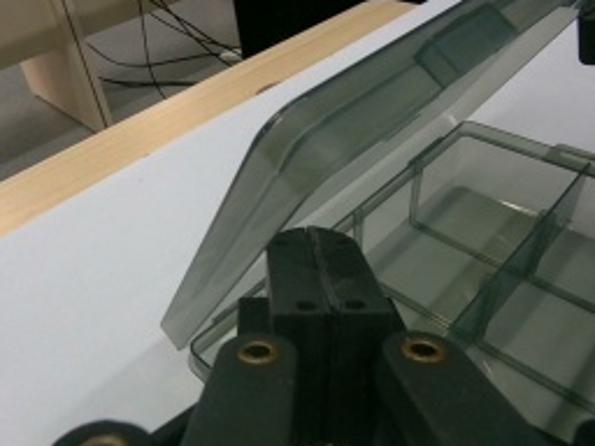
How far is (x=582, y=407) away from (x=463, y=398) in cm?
16.6

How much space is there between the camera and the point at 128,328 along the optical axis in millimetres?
236

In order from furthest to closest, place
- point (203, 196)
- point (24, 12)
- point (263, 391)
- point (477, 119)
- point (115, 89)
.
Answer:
1. point (115, 89)
2. point (24, 12)
3. point (477, 119)
4. point (203, 196)
5. point (263, 391)

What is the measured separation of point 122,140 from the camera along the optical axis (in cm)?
41.0

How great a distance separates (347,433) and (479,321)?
0.142 meters

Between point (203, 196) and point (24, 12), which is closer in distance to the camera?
point (203, 196)

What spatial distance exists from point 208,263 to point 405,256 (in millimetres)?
139

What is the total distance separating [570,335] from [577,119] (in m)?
0.191

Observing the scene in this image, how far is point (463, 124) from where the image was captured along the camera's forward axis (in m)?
0.277

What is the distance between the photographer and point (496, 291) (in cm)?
20.7

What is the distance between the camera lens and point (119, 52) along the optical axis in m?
1.982

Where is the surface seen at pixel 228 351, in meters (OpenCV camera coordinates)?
(-0.010, 0.018, 0.070)

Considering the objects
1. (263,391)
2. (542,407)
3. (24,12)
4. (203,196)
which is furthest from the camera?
(24,12)

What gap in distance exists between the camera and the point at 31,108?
5.950 feet

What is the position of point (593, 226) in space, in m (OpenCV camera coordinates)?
(0.146, 0.002, 0.258)

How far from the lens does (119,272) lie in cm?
26.5

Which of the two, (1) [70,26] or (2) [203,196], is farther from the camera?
(1) [70,26]

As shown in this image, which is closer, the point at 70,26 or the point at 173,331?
the point at 173,331

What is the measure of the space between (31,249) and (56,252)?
1.7 centimetres

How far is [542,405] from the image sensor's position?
0.645 feet

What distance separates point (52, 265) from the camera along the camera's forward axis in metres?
0.271

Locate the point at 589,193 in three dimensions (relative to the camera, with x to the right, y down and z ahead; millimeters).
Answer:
(140, -14, 251)

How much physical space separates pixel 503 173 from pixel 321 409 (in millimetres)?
229
